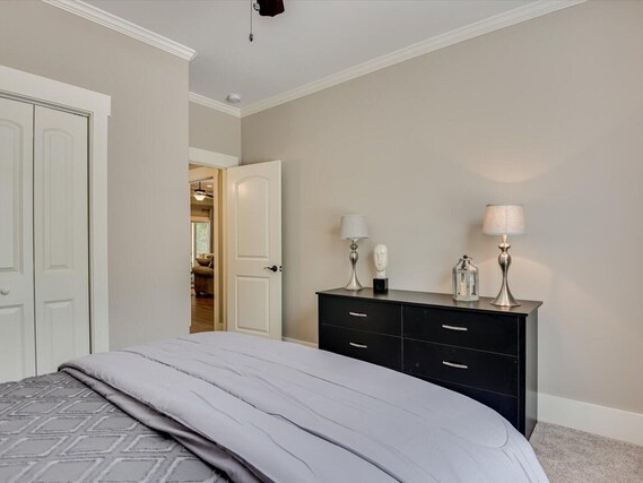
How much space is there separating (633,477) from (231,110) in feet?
14.5

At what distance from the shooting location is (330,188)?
363cm

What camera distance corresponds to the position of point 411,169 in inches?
121

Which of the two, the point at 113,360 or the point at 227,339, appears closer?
the point at 113,360

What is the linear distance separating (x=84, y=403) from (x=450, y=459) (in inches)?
43.1

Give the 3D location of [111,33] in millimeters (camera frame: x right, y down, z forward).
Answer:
(-1472, -1460, 2729)

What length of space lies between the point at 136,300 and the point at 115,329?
24 centimetres

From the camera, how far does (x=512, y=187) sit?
8.42 feet

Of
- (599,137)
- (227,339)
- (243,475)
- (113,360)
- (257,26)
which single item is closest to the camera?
(243,475)

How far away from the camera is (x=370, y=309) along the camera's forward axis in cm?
270

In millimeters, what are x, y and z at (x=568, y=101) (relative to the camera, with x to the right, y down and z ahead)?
(1551, -877, 2350)

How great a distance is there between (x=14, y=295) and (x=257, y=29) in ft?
7.65

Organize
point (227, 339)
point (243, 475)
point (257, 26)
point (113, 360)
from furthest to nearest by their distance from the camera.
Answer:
point (257, 26) > point (227, 339) > point (113, 360) > point (243, 475)

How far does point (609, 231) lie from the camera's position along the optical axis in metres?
2.22

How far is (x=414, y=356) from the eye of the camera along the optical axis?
245 centimetres

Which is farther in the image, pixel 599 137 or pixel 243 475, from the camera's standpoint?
pixel 599 137

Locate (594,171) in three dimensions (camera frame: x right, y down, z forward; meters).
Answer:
(1.65, -0.42, 2.27)

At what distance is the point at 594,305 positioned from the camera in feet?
7.44

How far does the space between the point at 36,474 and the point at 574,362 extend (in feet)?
8.74

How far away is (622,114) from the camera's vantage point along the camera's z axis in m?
2.18

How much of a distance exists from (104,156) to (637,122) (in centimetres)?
334

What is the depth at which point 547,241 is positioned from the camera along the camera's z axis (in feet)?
7.97

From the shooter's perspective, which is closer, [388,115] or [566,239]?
[566,239]
